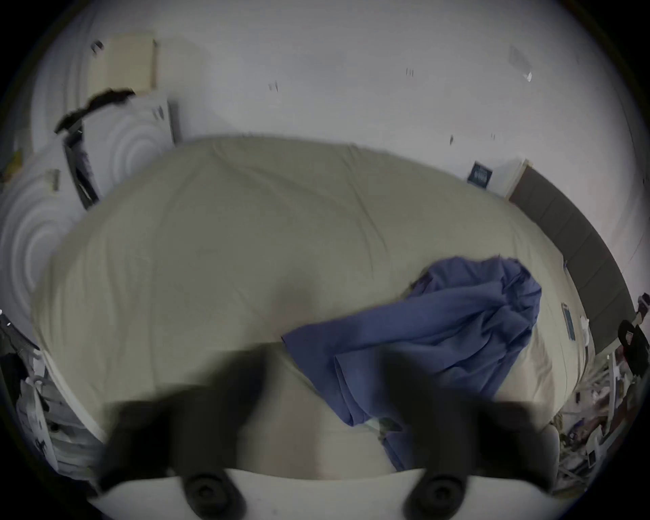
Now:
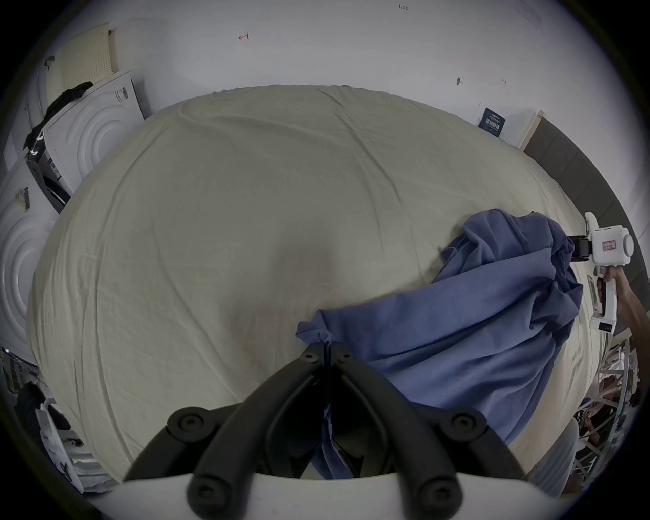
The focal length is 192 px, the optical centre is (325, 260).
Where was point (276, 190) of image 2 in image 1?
[298, 233]
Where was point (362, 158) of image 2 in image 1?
[360, 213]
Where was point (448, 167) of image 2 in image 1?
[426, 221]
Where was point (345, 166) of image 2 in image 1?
[348, 219]
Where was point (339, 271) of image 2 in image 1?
[342, 295]
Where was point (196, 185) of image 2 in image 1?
[231, 215]
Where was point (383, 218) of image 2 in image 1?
[372, 261]
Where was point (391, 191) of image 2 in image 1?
[379, 241]
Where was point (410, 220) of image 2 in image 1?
[391, 264]
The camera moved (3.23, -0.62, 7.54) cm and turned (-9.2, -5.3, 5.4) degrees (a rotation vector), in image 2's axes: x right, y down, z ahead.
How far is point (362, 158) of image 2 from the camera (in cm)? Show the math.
Match in image 1: (360, 213)
Lens distortion: too large to triangulate
Depth by eye ≈ 23.1 cm
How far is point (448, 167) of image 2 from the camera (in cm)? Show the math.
Match in image 1: (426, 221)
Lens distortion: too large to triangulate
Depth by eye ≈ 25.4 cm
